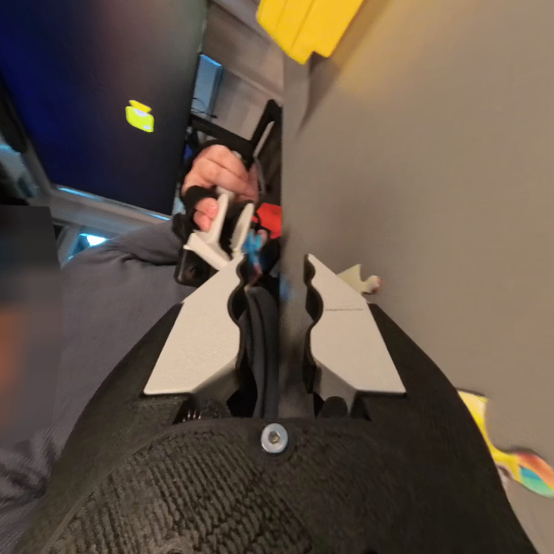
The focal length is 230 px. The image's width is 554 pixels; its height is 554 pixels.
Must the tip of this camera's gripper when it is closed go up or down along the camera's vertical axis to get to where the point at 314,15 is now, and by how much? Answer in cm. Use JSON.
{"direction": "up", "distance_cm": 28.7}

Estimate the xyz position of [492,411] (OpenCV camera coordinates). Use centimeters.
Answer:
(9.0, 5.6, 9.7)

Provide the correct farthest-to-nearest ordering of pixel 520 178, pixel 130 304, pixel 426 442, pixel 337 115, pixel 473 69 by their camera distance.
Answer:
1. pixel 130 304
2. pixel 337 115
3. pixel 473 69
4. pixel 520 178
5. pixel 426 442

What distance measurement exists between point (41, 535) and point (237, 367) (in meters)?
0.045

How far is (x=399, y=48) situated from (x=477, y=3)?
0.062m

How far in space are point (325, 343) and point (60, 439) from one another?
12.93 inches

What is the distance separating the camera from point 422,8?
179mm

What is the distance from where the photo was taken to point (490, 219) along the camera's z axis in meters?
0.111

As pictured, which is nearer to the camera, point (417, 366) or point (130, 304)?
point (417, 366)

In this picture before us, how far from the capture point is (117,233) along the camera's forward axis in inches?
150.60

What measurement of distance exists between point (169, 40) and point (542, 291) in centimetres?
165.2

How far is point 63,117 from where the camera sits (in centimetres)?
143.4

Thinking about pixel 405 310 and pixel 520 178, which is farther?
pixel 405 310

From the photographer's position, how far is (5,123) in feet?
4.726

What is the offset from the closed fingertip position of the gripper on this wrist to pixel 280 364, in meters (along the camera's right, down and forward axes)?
(0.004, 0.112, 0.108)

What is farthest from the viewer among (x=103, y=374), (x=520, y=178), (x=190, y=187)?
(x=103, y=374)

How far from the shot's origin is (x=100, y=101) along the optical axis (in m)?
1.352

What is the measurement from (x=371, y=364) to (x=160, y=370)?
0.063 meters

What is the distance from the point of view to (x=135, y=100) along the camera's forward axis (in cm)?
134.8

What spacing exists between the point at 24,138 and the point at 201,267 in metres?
2.271

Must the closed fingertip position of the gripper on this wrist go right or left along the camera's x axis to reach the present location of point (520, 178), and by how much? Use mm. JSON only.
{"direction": "right", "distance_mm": 109}

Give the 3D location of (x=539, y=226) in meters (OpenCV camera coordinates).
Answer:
(0.108, -0.021, 0.095)

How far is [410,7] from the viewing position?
0.190 m

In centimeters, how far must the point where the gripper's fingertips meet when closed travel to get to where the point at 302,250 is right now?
12.3

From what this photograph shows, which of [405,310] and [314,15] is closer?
[405,310]

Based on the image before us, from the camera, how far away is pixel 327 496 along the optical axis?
42 mm

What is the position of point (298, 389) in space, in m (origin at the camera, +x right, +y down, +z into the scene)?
(0.020, 0.107, 0.222)
